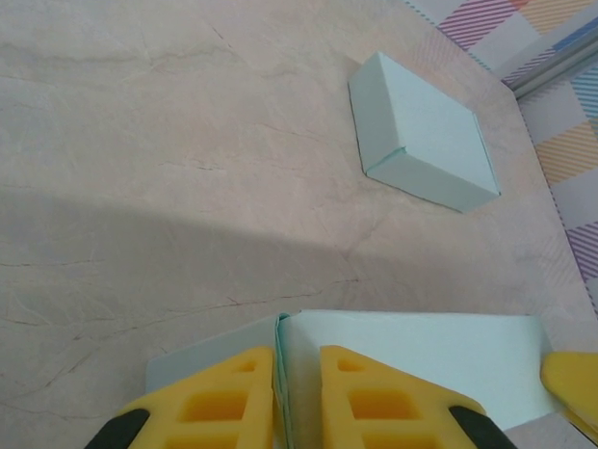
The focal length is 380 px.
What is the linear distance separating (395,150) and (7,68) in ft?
0.79

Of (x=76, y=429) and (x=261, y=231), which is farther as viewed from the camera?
(x=261, y=231)

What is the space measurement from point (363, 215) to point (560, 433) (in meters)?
0.29

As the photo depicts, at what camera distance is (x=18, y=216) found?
0.504 ft

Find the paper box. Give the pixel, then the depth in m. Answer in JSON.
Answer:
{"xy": [425, 356], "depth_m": 0.120}

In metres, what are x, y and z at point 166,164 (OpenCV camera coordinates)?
(-0.073, -0.033, 0.205)

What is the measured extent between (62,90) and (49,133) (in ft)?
0.09

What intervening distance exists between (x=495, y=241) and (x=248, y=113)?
12.46 inches

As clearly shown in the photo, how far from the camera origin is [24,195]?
0.518 feet

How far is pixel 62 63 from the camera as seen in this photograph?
0.19 meters

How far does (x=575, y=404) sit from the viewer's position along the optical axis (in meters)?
0.15

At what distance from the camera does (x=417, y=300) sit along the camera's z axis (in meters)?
0.30

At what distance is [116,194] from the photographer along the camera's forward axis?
0.18 meters

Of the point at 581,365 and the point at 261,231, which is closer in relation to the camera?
the point at 581,365

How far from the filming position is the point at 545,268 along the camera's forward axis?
1.591ft

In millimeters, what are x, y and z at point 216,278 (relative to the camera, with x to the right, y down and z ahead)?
(-44, 29, 199)

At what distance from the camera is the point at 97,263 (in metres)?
0.17

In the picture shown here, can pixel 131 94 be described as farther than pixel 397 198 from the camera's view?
No
